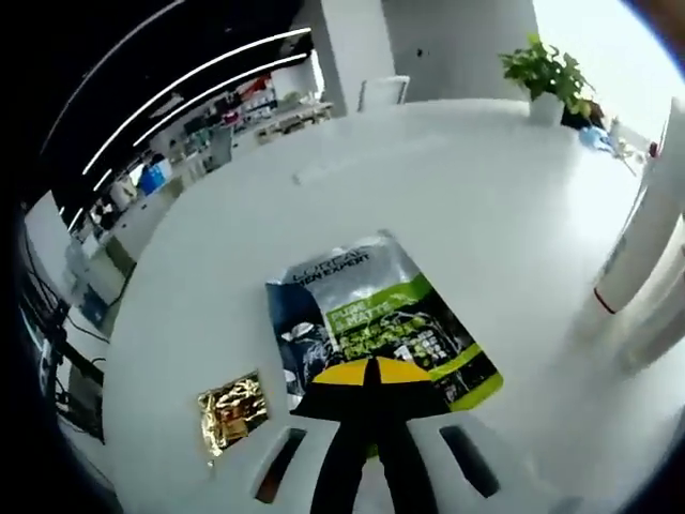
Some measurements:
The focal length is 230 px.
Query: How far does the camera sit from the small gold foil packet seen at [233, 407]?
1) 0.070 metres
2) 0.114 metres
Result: 2)
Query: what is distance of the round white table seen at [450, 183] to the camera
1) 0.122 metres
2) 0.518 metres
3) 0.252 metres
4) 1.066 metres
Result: 3)
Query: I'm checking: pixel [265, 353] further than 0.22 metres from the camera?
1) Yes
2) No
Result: 2)
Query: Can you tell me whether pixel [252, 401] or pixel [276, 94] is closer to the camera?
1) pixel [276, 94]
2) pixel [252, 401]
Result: 2)
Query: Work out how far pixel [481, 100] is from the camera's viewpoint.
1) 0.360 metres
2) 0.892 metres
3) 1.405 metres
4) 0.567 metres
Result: 2)
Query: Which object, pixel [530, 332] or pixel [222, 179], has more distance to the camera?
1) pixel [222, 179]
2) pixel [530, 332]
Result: 1)
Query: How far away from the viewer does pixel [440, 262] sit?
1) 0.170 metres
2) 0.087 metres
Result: 1)
